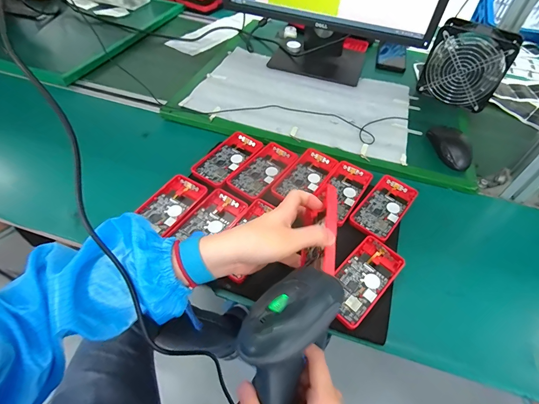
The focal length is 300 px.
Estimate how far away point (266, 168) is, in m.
0.488
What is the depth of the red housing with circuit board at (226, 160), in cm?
50.8
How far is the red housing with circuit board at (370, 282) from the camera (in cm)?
38.4
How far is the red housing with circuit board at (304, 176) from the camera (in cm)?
49.1
